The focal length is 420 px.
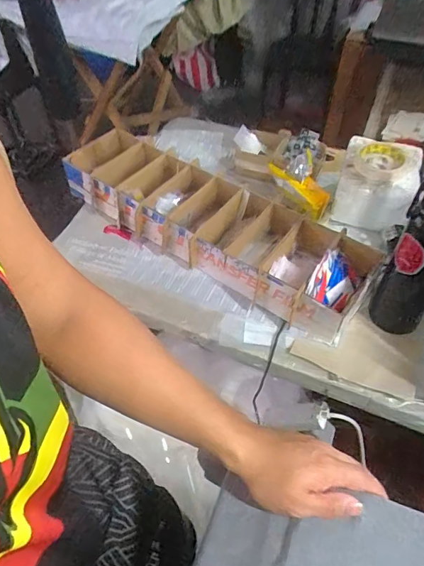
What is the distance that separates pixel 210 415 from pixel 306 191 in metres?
0.532

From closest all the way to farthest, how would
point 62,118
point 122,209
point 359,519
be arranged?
point 359,519, point 122,209, point 62,118

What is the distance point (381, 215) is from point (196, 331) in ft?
1.385

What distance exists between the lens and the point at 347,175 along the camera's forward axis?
0.788m

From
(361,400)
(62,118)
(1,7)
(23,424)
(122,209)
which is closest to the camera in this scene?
(23,424)

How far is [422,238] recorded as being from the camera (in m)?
0.549

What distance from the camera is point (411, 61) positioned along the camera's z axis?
1.282 meters

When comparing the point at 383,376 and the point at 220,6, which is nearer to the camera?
the point at 383,376

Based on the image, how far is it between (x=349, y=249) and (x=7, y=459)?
0.619m

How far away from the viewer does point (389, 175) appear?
2.458 feet

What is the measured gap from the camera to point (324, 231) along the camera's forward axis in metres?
0.729

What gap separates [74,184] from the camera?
0.885 metres

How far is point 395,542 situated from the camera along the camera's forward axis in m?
0.379

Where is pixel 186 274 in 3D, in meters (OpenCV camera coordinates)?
(-0.045, -0.015, 0.763)

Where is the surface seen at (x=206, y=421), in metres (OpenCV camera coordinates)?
(-0.005, 0.129, 0.396)

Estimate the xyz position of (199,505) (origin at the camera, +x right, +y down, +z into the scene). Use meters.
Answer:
(-0.030, 0.543, 1.039)

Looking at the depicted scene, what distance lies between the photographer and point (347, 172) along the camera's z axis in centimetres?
79.0

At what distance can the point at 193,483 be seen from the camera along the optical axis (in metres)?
1.049

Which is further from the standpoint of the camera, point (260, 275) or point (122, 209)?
point (122, 209)

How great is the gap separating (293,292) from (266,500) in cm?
33.1

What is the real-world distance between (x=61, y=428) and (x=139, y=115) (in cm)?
232.4

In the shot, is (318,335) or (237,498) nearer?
(237,498)

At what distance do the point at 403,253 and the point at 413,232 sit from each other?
38 millimetres
